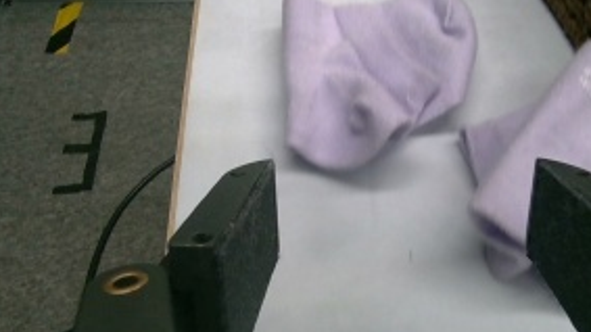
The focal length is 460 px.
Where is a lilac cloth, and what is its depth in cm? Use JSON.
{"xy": [376, 57], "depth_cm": 21.9}
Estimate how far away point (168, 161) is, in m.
0.890
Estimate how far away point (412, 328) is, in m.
0.148
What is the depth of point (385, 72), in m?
0.214
